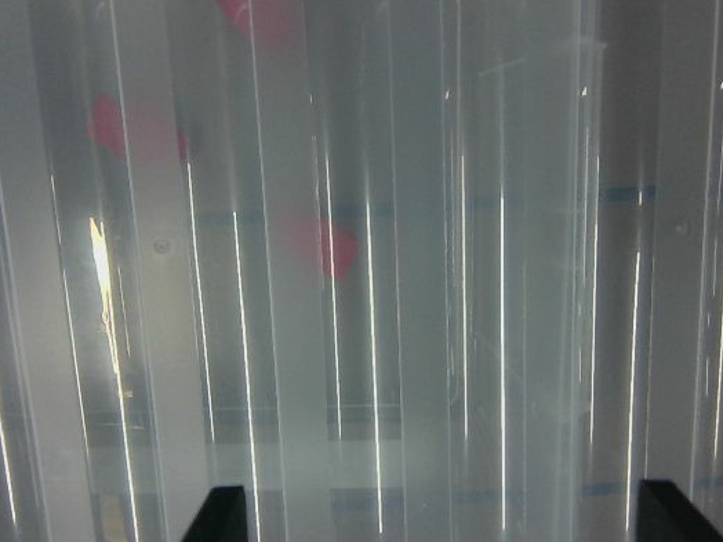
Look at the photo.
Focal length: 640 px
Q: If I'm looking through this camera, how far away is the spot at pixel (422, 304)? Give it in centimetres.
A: About 30.4 centimetres
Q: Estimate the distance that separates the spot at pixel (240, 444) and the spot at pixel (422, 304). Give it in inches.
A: About 4.4 inches
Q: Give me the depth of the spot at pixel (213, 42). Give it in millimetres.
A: About 282 millimetres
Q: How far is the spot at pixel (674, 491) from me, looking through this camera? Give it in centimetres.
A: About 13.4 centimetres
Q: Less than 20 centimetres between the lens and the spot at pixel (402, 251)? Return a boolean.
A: False
